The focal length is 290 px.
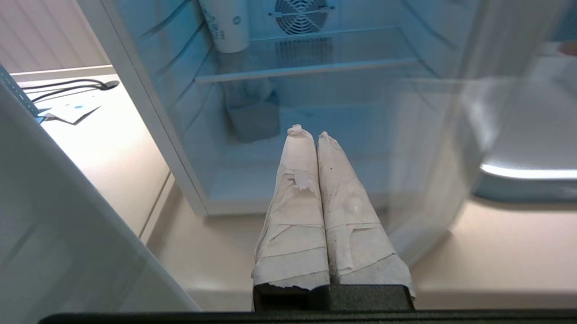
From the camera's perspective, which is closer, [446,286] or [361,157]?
[446,286]

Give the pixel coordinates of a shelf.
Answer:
(311,67)

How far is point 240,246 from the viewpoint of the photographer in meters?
0.44

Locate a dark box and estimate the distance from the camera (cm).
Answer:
(253, 119), 49.1 cm

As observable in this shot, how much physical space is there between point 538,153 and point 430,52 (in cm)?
32.8

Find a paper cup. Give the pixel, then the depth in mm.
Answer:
(226, 24), 414 mm

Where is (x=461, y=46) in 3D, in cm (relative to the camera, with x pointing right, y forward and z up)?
(15.9, 26.9, 10.7)

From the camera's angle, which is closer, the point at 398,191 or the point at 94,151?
the point at 398,191

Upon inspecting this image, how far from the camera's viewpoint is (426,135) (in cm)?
36.9

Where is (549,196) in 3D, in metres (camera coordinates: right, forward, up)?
(0.365, 0.410, -0.048)

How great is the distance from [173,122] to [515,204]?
493mm

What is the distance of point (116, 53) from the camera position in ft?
0.93

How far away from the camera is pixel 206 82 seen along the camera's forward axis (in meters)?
0.40

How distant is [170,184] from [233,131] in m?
0.14

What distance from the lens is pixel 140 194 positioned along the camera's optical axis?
0.54 meters

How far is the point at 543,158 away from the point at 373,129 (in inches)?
11.26

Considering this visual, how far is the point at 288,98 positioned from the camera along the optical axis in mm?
552

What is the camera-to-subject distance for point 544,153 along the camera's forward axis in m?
0.49

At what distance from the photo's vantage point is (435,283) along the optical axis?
1.206 ft
